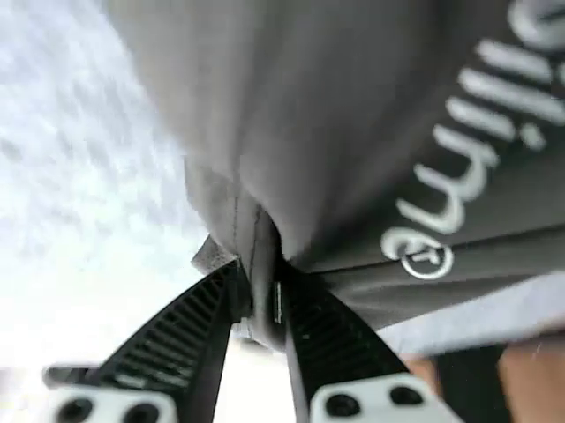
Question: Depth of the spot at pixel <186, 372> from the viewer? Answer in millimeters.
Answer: It's roughly 84 mm from the lens.

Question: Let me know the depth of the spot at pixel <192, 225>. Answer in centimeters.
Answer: About 14.3 cm.

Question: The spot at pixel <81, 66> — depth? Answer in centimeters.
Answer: 9.2 cm or so.

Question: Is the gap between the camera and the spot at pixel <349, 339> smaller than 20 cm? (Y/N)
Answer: Y

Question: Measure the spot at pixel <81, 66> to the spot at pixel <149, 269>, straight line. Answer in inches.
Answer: Estimated: 3.9 in.

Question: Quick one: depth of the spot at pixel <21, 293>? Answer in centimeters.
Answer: It's roughly 18.9 cm from the lens.

